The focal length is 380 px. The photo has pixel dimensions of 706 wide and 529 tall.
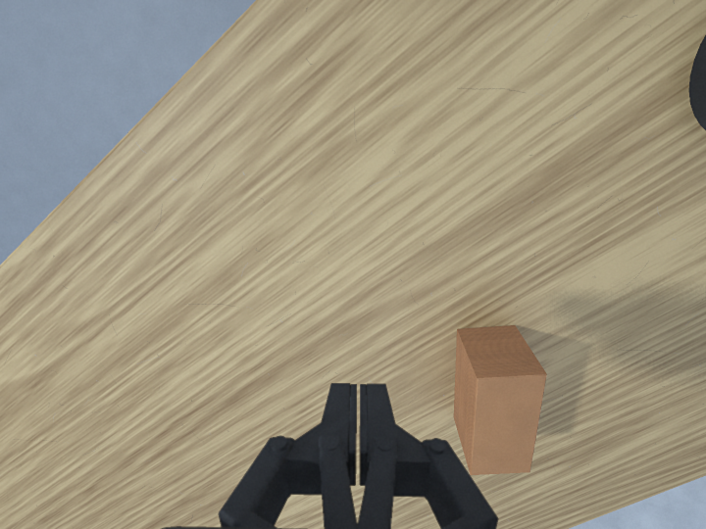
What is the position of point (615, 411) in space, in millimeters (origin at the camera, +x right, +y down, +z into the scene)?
(226, 127, 328)

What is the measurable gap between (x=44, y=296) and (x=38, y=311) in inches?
0.62

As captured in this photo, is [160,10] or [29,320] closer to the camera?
[29,320]

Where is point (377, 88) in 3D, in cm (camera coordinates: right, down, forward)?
(1.4, -10.2, 22.1)

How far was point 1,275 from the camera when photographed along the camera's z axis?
0.908ft

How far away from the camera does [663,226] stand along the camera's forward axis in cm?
25.6

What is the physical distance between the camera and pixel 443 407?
32.8 centimetres

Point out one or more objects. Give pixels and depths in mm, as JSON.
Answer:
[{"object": "block", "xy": [497, 399], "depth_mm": 250}]

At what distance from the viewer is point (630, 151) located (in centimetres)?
23.5

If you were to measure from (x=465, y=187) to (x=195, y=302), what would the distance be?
0.685ft

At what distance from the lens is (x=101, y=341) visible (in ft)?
0.99

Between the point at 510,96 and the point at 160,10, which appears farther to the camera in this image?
the point at 160,10

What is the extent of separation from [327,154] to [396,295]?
112 millimetres

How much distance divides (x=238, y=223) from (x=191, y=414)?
18.8cm

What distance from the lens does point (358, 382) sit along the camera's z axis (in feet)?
1.04

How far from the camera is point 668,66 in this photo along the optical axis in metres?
0.21

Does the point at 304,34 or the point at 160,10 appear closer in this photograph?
the point at 304,34

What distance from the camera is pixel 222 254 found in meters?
0.27
